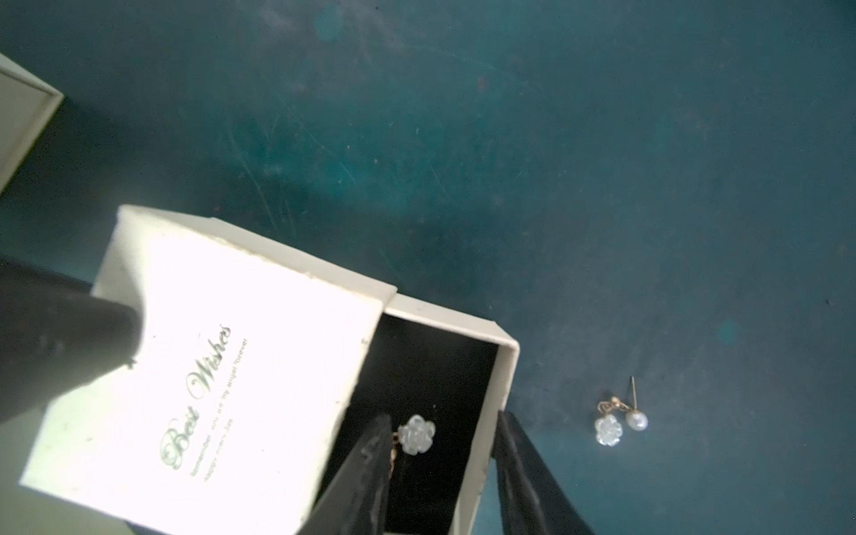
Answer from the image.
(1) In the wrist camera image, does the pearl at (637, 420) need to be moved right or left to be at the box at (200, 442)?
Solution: left
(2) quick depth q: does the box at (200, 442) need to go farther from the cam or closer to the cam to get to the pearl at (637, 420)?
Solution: farther
